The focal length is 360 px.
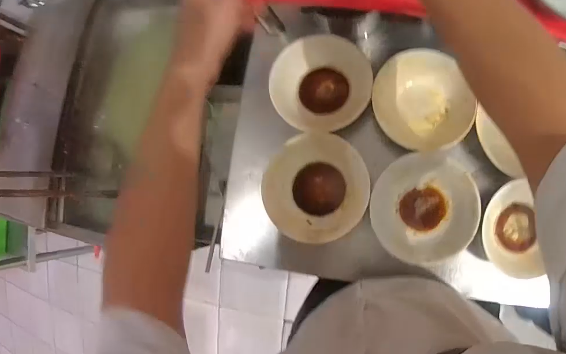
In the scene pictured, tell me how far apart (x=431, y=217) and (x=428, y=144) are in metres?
0.111

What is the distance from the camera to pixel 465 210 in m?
0.464

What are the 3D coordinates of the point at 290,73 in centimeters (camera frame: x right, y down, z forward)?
(0.8, -16.3, 54.4)

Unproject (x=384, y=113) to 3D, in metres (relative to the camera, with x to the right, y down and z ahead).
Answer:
(0.143, -0.094, 0.495)

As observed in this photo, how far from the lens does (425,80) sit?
51.6 cm

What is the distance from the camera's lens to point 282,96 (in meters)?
0.541

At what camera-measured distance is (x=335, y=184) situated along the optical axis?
0.550 metres

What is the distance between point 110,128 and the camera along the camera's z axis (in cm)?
68.1

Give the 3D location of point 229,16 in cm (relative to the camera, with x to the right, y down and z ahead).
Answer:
(-5.4, -15.1, 30.7)

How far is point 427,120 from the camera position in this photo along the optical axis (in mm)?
515

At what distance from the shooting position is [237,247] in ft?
3.061

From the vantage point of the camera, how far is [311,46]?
1.770 feet

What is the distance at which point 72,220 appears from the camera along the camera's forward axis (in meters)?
0.700
